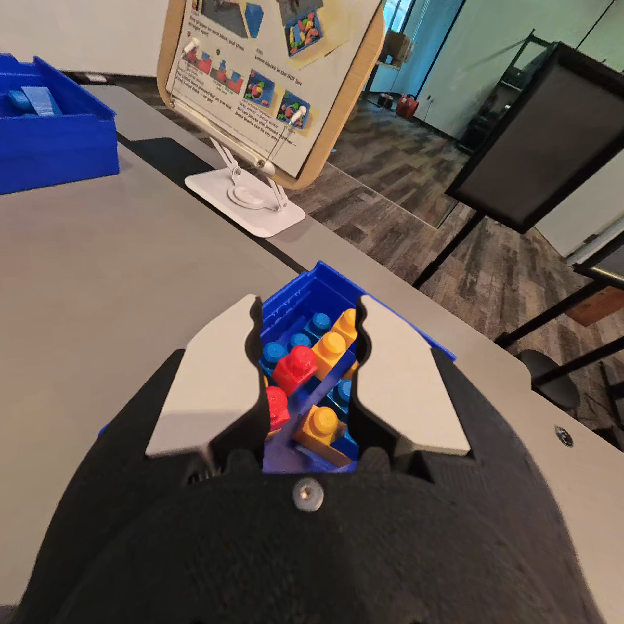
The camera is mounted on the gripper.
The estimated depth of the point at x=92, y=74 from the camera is 224.0 centimeters.
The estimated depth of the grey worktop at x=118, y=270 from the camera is 36.6 centimeters.
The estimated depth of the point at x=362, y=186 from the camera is 269.0 centimeters.
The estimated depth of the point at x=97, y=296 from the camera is 33.3 centimeters.
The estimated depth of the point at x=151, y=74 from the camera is 263.4 centimeters.
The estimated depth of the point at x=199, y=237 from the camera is 45.6 centimeters.
